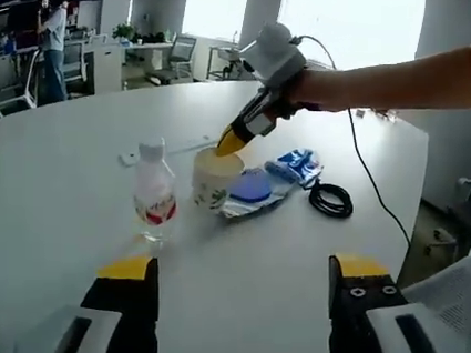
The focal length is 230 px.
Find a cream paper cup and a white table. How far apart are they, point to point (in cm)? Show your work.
Cream paper cup: pixel (211, 183), depth ≈ 30.4 cm
White table: pixel (49, 192), depth ≈ 35.5 cm
Difference in the image plane ≈ 36.3 cm
Depth difference = 35.5 − 30.4 = 5.1 cm
Total distance = √(difference in the image plane² + depth difference²) = √(36.3² + 5.1²) = 36.7 cm
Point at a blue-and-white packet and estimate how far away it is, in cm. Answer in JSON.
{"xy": [264, 189], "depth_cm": 49.1}
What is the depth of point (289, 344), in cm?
22.5
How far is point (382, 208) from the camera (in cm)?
51.5
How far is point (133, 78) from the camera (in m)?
3.797
